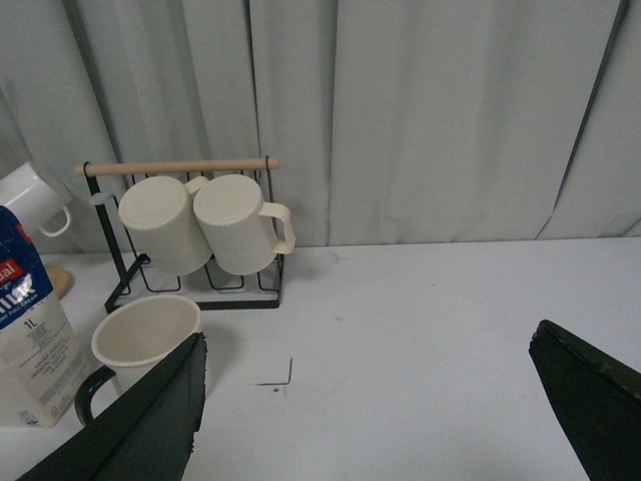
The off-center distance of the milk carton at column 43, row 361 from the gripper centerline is 25.7 cm to the left.
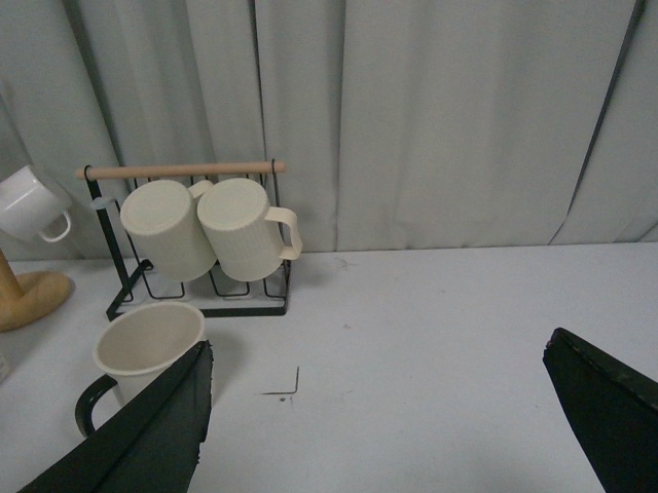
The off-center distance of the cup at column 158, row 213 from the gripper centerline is 18.4 cm to the left.
